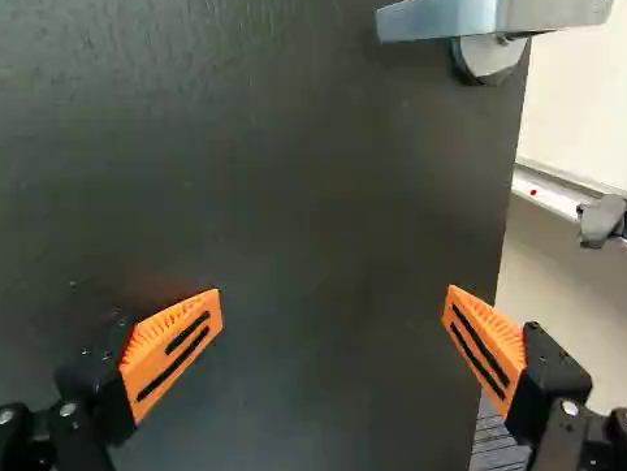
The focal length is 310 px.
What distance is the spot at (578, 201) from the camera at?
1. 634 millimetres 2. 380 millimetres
1
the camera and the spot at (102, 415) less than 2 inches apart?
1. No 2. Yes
1
